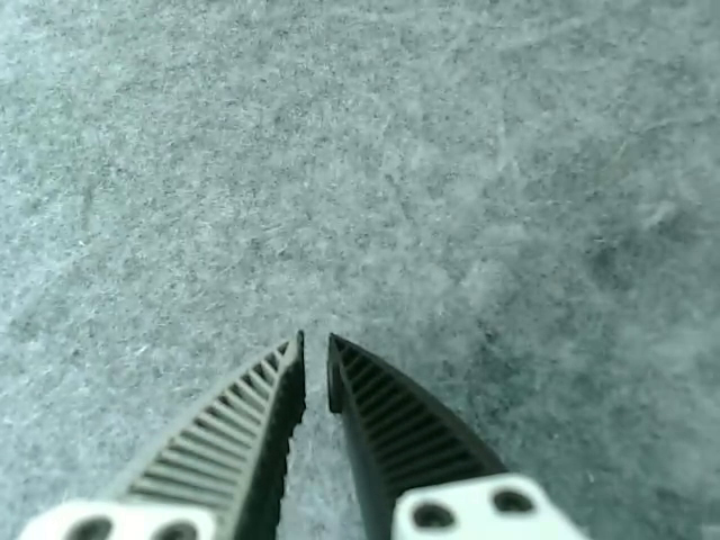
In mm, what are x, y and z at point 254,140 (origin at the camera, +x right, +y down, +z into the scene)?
(-38, -49, 186)

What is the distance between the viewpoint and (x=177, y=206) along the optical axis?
0.604 ft

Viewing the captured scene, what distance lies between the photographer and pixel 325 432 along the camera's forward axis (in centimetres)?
16.0

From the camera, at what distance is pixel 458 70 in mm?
182

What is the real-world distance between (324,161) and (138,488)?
0.414ft

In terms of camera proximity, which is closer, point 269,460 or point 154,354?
point 269,460

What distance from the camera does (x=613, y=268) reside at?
160 millimetres

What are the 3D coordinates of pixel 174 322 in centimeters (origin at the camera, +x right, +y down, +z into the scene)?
(-6.3, 1.7, 17.5)

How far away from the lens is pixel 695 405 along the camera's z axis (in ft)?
0.486

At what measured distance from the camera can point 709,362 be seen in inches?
5.92

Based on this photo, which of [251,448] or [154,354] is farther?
[154,354]

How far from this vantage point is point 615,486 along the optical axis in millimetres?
146

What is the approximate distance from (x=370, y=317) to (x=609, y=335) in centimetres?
7.3

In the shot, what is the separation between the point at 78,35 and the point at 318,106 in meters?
0.109

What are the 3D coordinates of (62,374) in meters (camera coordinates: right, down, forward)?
(-0.102, 0.034, 0.175)

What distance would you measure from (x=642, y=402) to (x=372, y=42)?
0.497ft

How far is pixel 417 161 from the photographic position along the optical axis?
6.92 inches

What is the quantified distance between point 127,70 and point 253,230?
0.291ft

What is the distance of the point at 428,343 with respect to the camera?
161 millimetres

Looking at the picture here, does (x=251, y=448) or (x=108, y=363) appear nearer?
(x=251, y=448)

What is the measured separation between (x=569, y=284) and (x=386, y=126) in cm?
8.2
